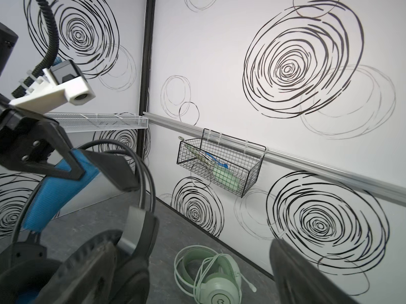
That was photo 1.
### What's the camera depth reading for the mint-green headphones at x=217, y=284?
46.9 cm.

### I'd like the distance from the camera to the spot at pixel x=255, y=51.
61.0 cm.

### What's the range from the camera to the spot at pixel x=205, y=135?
72.3 cm.

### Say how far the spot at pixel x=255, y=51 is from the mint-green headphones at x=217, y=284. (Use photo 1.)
70.1 cm.

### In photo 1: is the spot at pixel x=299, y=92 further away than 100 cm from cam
No.

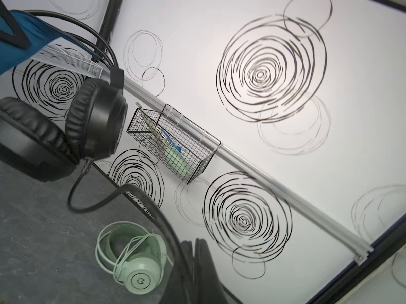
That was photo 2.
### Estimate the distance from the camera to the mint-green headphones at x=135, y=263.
44.3 cm.

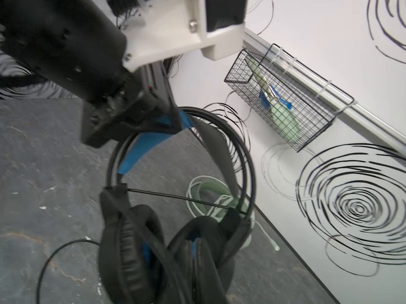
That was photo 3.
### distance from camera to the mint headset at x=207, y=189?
60.8 cm.

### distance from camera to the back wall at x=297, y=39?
51.6 cm.

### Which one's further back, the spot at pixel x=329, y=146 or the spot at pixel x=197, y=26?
The spot at pixel x=329, y=146.

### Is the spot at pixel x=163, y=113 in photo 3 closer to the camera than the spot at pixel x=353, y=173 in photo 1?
Yes.

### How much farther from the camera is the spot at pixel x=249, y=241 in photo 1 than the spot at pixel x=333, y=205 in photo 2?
17.1 cm.

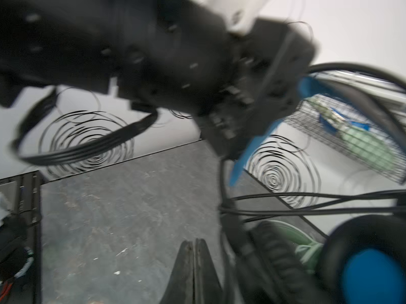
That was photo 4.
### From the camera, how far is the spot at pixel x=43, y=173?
56.0 cm.

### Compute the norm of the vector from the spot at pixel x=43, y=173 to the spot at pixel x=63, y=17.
72.7 cm.

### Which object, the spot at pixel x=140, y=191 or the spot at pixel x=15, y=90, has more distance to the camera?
The spot at pixel x=140, y=191.

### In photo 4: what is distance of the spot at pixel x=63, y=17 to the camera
5.7 cm.

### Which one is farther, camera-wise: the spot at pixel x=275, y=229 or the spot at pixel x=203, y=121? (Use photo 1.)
The spot at pixel x=203, y=121.

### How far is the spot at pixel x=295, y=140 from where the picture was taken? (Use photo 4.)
63.6 cm.

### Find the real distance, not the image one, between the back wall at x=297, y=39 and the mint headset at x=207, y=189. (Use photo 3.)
51.5 cm.

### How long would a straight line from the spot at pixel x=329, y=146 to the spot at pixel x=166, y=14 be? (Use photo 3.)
58.1 cm.

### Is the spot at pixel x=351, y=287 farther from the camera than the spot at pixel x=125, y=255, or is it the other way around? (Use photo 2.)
The spot at pixel x=351, y=287.

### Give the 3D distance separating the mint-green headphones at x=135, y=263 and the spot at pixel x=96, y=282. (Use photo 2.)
11.4 cm.

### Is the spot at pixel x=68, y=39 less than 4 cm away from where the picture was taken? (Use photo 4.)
No.

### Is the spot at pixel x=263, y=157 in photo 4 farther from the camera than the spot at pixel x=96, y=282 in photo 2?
Yes.

